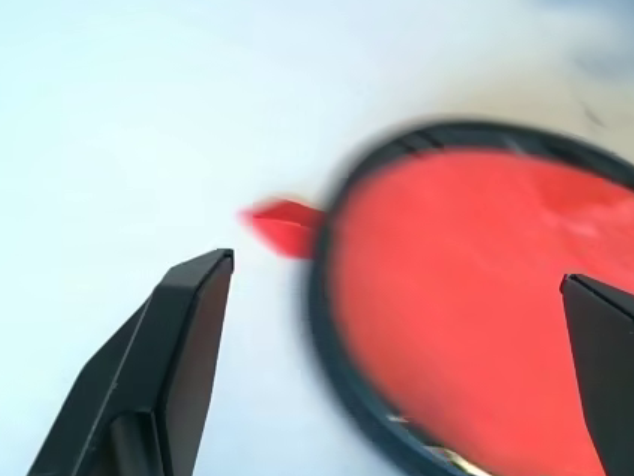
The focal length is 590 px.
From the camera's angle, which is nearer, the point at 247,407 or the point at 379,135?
the point at 247,407

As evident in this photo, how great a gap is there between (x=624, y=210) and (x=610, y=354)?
0.19 metres

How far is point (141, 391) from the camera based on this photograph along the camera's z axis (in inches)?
3.17

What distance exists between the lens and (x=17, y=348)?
0.21 meters

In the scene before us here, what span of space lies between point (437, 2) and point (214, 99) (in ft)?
0.52

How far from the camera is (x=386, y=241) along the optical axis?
243mm

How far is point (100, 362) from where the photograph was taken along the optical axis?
8.6 centimetres

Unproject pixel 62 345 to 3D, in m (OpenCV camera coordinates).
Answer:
(-0.089, 0.037, 0.209)

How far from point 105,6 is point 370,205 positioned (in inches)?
7.17

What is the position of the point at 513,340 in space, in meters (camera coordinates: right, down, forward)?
(0.075, 0.039, 0.220)

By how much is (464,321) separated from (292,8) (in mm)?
207

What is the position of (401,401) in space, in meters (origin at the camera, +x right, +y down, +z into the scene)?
(0.030, 0.057, 0.203)

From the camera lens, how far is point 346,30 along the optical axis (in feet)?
1.08

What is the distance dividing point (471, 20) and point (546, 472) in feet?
0.86

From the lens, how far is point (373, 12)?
1.126 ft

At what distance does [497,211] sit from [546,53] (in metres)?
0.14

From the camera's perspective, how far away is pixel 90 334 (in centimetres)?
21.3

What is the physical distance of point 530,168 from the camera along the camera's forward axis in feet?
0.89

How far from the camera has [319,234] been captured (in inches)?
9.57

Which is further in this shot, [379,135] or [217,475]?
[379,135]

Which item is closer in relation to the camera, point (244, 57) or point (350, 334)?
point (350, 334)
